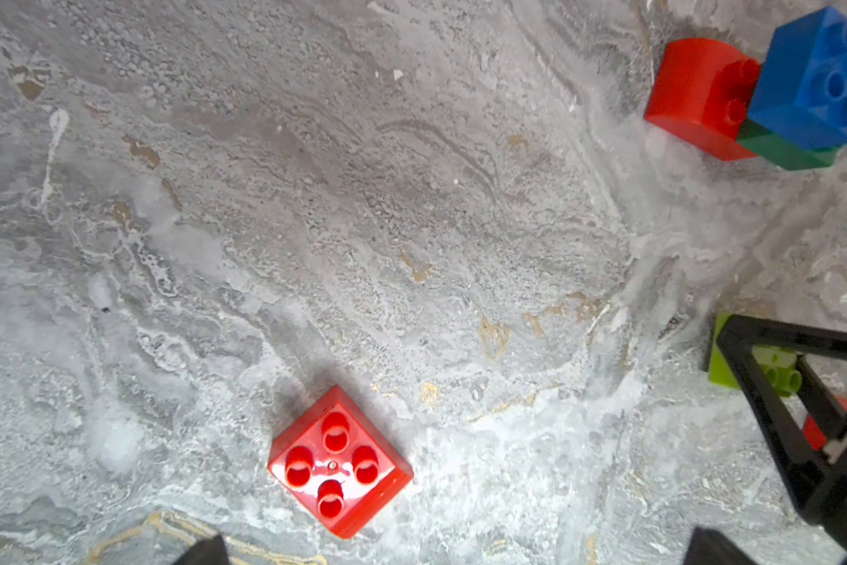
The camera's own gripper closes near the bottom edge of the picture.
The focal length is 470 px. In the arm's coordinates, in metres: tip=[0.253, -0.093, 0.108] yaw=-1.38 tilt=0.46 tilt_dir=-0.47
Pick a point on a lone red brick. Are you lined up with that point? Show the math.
Lone red brick: pixel (338, 461)
Spot straight below the gripper: (386, 396)
Error right in the picture ≈ -0.020 m
Error up in the picture ≈ -0.013 m
Picture right, in the arm's axes = (cos(yaw), sin(yaw)) = (cos(-1.38), sin(-1.38)) = (0.190, -0.982)
Picture up, in the arm's axes = (-sin(yaw), cos(yaw)) = (0.982, 0.190)
Move = error right × picture right + error up × picture up = -0.020 × (0.190, -0.982) + (-0.013) × (0.982, 0.190) = (-0.017, 0.017) m
New position = tip + move = (0.253, -0.093) + (-0.017, 0.017) = (0.236, -0.076) m
Distance to move = √((-0.017)² + 0.017²) = 0.024 m
Lined up (within 0.02 m)? 0.024 ≥ 0.02, so no
